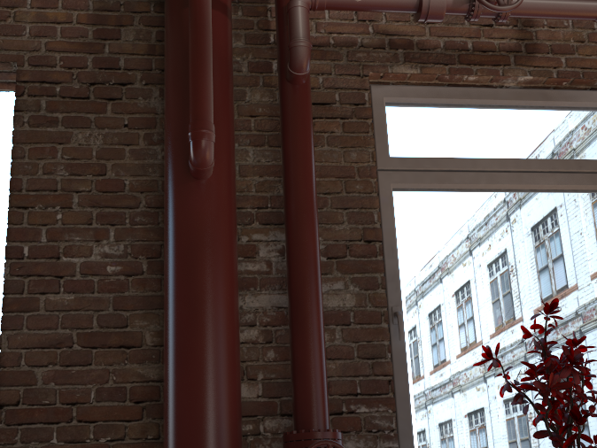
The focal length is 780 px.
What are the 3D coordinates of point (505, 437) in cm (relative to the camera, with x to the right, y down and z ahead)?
(80, 82, 294)

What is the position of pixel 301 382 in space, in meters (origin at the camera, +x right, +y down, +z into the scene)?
(0.01, 0.53, 2.58)

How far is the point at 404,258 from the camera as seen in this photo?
3.15m

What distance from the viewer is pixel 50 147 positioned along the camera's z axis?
3.01 metres

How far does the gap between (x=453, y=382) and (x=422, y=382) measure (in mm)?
124

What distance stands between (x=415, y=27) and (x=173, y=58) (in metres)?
1.12

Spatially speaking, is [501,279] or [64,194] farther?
[501,279]

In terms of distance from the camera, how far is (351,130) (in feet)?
10.6

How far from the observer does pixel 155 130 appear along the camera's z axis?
3104mm

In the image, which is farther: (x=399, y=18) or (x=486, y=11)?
(x=399, y=18)

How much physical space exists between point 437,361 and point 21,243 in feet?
5.35

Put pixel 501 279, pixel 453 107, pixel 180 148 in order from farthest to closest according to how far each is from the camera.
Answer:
pixel 453 107 → pixel 501 279 → pixel 180 148

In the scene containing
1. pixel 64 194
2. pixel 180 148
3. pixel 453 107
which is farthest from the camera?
pixel 453 107

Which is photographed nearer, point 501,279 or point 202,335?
point 202,335

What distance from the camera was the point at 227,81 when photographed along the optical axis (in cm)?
292

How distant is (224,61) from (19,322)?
3.95ft

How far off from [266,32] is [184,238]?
1118mm

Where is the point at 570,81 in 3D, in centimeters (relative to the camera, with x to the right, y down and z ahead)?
(119, -62, 348)

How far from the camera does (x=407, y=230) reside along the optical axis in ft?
10.5

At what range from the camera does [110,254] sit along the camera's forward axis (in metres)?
2.89

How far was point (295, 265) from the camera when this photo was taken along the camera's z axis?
2.73 metres

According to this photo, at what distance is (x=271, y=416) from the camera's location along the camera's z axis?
9.07ft

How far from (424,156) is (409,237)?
1.24 ft
